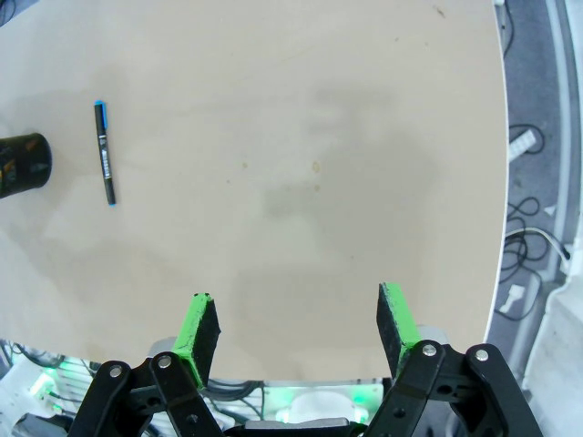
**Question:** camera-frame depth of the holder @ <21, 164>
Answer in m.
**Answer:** 0.311

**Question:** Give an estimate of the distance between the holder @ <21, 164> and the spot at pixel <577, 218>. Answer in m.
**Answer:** 1.865

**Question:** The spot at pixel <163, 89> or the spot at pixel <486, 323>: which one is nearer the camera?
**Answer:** spot at pixel <163, 89>

